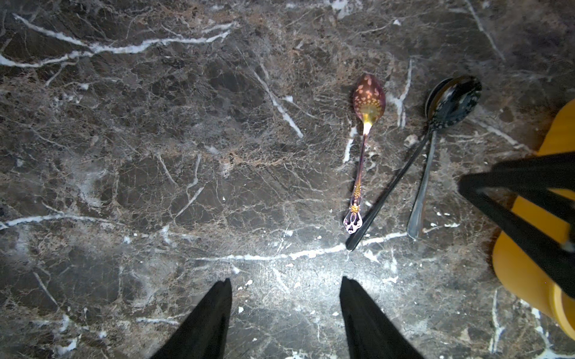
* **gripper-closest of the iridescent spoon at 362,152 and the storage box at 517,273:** The iridescent spoon.
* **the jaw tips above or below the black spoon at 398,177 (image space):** Below.
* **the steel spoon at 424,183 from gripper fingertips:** 21.0 cm.
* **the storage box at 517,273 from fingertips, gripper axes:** Right by 23.9 cm, down by 8.9 cm, forward by 7.8 cm.
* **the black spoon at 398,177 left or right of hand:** Right.
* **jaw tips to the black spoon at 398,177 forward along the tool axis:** 13.6 cm.
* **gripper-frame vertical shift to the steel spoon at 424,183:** Down by 2.2 cm.
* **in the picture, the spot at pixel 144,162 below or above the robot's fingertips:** Above.
